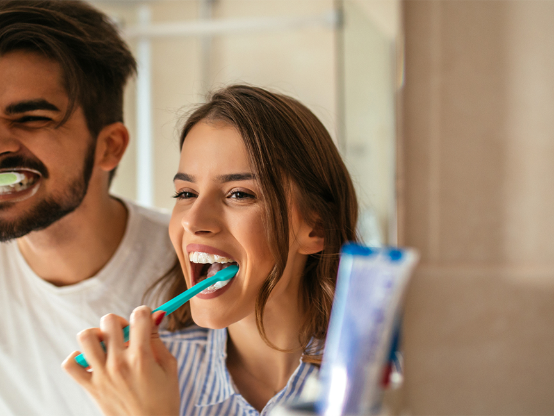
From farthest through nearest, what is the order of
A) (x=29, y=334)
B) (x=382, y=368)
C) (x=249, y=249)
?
(x=29, y=334)
(x=249, y=249)
(x=382, y=368)

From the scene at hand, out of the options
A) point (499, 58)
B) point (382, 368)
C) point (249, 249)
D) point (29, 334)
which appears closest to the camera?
point (382, 368)

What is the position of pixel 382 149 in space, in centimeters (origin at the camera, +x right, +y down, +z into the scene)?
(8, -5, 44)

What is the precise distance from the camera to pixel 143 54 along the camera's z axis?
2.45 feet

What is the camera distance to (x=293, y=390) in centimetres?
50

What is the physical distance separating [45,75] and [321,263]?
0.38 meters

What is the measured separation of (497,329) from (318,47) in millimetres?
356

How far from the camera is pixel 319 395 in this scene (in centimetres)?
34

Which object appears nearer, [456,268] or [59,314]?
[456,268]

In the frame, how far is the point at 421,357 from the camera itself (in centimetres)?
40

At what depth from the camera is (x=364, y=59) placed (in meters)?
0.47

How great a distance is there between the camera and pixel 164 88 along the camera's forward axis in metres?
0.71

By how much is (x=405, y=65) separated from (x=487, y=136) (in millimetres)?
76

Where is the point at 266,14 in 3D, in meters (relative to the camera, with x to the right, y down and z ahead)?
(-0.02, -0.26, 0.74)

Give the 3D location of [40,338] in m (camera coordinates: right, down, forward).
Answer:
(-0.27, 0.15, 0.59)

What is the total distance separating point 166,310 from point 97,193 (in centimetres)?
31

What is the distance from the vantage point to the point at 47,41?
1.97ft

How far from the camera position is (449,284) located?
1.30 feet

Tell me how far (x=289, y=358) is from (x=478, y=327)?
20cm

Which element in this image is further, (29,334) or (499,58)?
(29,334)

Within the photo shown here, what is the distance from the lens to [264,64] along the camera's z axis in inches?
27.1

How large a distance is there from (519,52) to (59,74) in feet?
1.57

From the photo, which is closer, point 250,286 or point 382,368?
point 382,368
